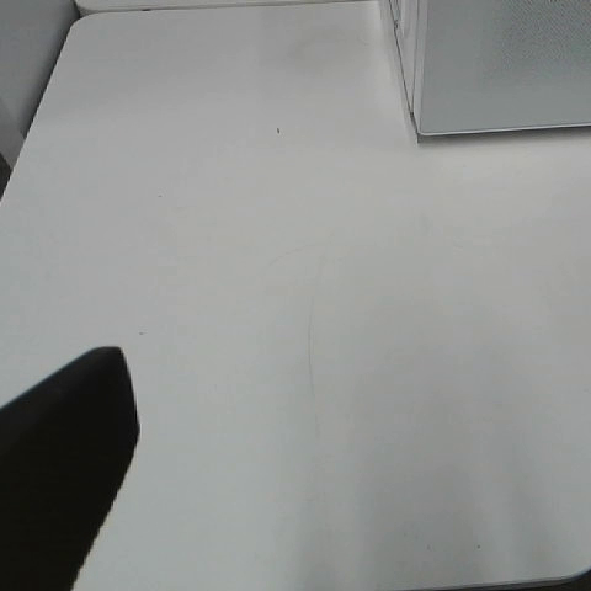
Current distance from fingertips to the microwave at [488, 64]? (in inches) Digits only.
16.1
